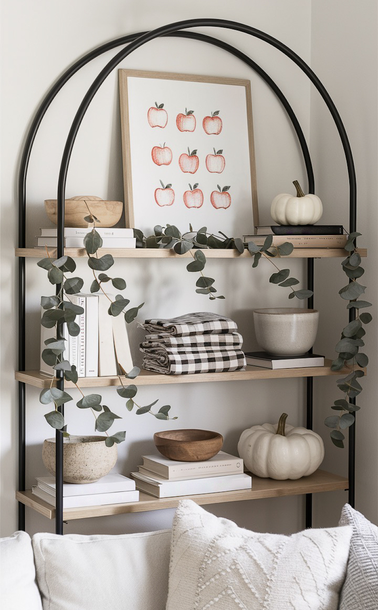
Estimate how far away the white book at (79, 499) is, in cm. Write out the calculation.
Edges: (33, 494), (139, 499)
Real span ~ 26.5 cm
Span in the image = sqrt((139 - 33)**2 + (499 - 494)**2) = 106 px
Focal length ~ 1270 px
Depth = focal length * real span / span in the image = 1270 * 26.5 / 106 = 317.5 cm
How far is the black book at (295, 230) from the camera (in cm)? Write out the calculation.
Edges: (256, 229), (344, 229)
Real span ~ 23.5 cm
Span in the image = 344 - 256 = 88 px
Depth = focal length * real span / span in the image = 1270 * 23.5 / 88 = 339.1 cm
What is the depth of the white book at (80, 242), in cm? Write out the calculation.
Edges: (37, 242), (135, 242)
Real span ~ 24.7 cm
Span in the image = 135 - 37 = 98 px
Depth = focal length * real span / span in the image = 1270 * 24.7 / 98 = 320.1 cm
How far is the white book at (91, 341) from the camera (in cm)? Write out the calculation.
Edges: (92, 295), (92, 377)
Real span ~ 20.6 cm
Span in the image = 377 - 295 = 82 px
Depth = focal length * real span / span in the image = 1270 * 20.6 / 82 = 319.0 cm
